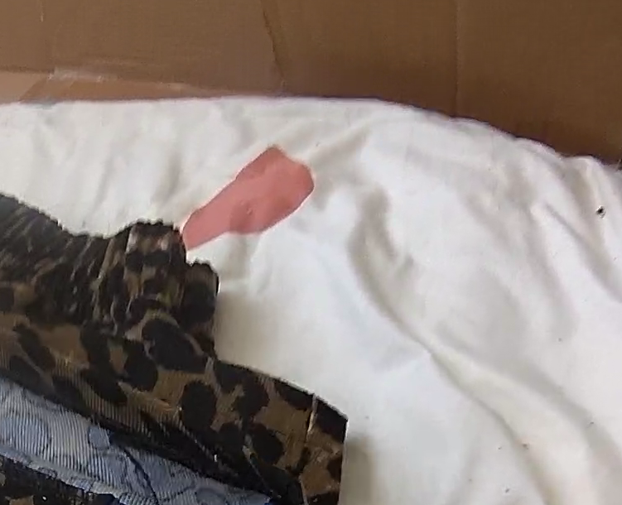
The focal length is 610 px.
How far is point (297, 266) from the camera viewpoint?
30.1 cm

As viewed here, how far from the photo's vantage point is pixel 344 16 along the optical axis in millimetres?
378

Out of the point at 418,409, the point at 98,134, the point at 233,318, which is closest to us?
the point at 418,409

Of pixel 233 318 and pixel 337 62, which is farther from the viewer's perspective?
pixel 337 62

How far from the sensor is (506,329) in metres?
0.27

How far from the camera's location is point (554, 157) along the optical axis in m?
0.34

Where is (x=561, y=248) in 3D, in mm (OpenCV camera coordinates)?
(128, -6, 297)

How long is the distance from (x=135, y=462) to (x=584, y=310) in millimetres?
213

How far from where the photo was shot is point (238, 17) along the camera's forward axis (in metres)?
0.41

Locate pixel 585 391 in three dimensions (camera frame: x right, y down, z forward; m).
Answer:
(0.123, 0.055, 0.248)

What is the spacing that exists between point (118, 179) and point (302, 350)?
0.17 metres

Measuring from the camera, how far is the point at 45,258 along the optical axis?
267 mm

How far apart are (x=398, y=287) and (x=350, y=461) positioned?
9.2 cm

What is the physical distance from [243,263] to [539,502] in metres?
0.18

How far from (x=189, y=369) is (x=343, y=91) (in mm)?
272

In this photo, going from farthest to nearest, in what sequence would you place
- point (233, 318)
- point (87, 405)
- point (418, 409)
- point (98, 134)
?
point (98, 134) → point (233, 318) → point (418, 409) → point (87, 405)

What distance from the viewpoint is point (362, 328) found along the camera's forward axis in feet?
0.89

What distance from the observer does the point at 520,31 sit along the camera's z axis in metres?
0.33

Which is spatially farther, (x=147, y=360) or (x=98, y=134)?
(x=98, y=134)

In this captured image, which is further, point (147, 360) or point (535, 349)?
point (535, 349)

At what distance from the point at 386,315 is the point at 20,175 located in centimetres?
26.2

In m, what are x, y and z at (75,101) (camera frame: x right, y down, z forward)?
(-0.179, -0.125, 0.452)

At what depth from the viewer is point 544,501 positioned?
201 mm
